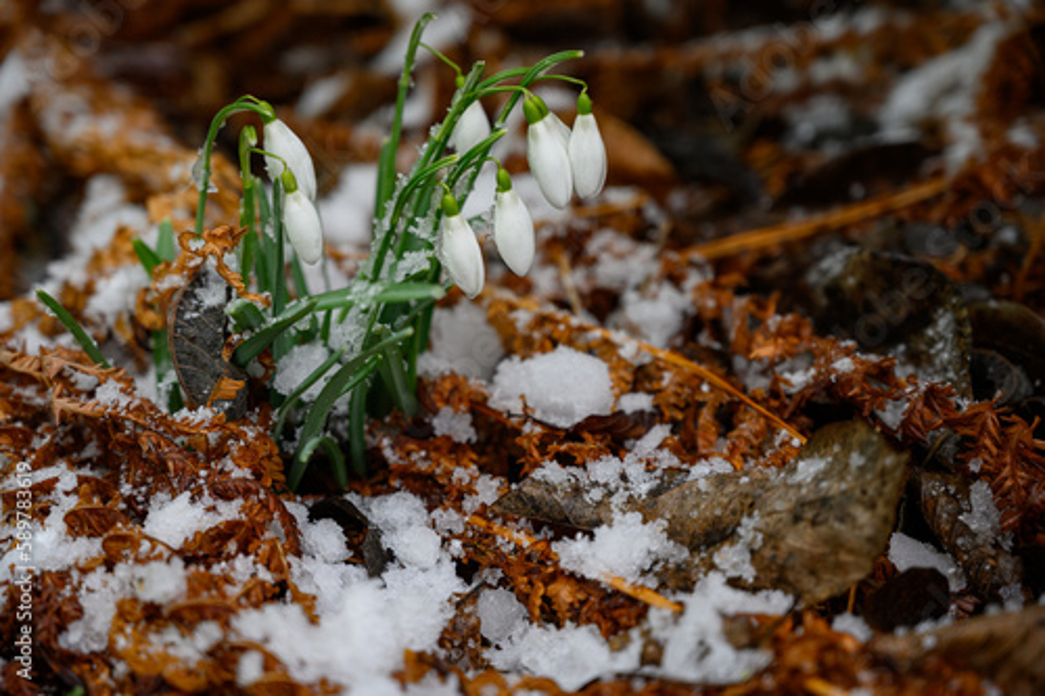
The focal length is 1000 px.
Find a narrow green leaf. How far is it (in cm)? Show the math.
Location: (333, 396)
Opposite edges: (295, 458), (370, 356)
Apparent size = √((370 − 295)² + (458 − 356)²) = 127 px
True size ≈ 2.9 cm
Depth = focal length × true size / apparent size = 1000 × 2.9 / 127 = 22.8 cm
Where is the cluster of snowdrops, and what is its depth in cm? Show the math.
Location: (400, 249)
Opposite edges: (174, 387), (571, 53)
Apparent size = √((571 − 174)² + (387 − 53)²) = 519 px
True size ≈ 12.2 cm
Depth = focal length × true size / apparent size = 1000 × 12.2 / 519 = 23.5 cm
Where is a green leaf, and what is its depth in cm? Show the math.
Location: (398, 122)
Opposite edges: (377, 218), (425, 13)
Apparent size = √((425 − 377)² + (218 − 13)²) = 211 px
True size ≈ 5.3 cm
Depth = focal length × true size / apparent size = 1000 × 5.3 / 211 = 25.1 cm
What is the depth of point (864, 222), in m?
0.337
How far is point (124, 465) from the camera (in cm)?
23.8
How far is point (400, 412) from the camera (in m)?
0.266
